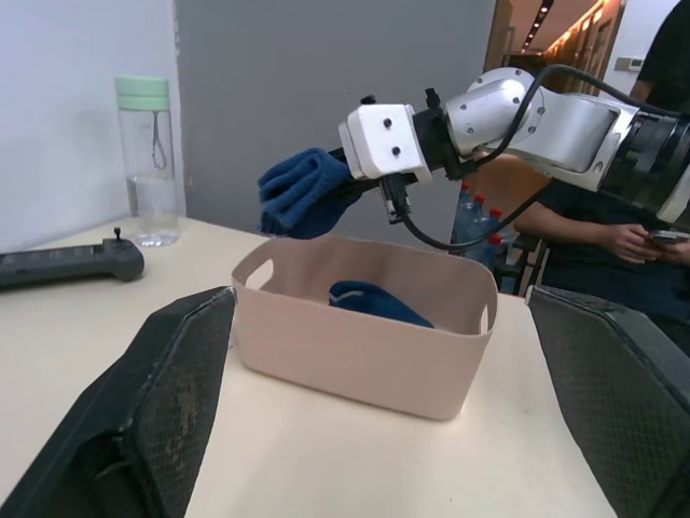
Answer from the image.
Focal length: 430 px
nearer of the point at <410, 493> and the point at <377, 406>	The point at <410, 493>
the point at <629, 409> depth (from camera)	0.067m
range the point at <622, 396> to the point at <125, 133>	0.684m
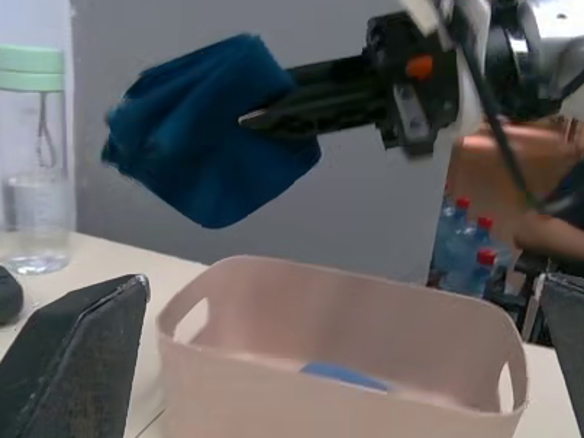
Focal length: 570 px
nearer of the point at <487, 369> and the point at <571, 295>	The point at <571, 295>
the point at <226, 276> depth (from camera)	0.476m
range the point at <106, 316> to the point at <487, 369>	0.388m
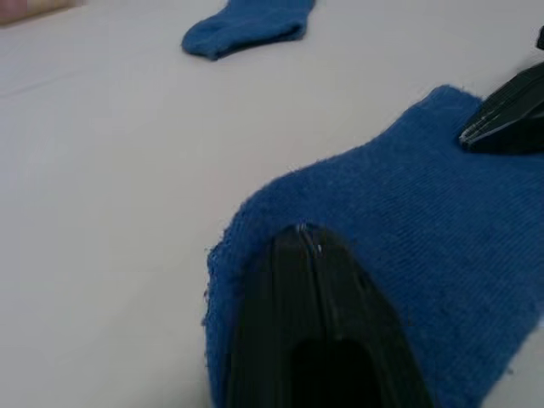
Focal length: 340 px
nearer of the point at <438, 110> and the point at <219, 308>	The point at <219, 308>
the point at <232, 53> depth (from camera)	0.226m
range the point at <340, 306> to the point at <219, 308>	0.033m
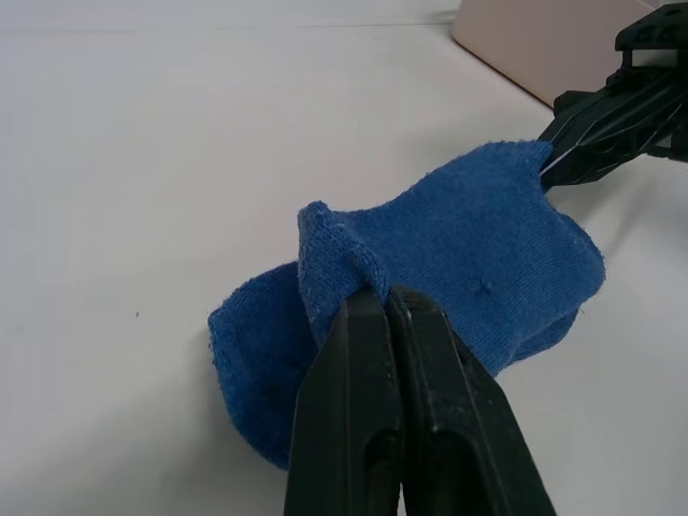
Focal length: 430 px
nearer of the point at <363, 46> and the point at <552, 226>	The point at <552, 226>
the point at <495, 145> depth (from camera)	0.172m
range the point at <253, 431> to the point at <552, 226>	0.121m
